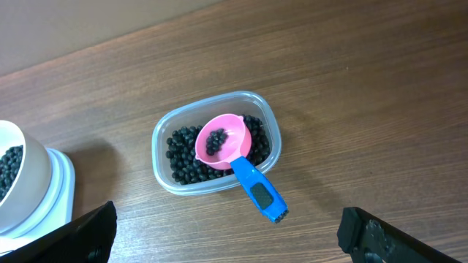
### What forward distance along the gripper's axis separates the fingertips from the bowl at x=22, y=200 (cm)? Format: JSON
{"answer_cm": 17}

### Along the gripper's forward direction, how far do the fingertips have left to the handle (cm)? Format: JSON
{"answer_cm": 11}

### Lateral offset direction of the handle relative to the TCP: left or right? Format: JSON
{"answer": "right"}

### Are you pointing at the pink scoop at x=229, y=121 closely enough that the miss is under 2 cm? Format: JSON
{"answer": false}

### Which way should the end effector shift to line up with the bowl at x=22, y=200, left or right? Format: JSON
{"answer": "left"}

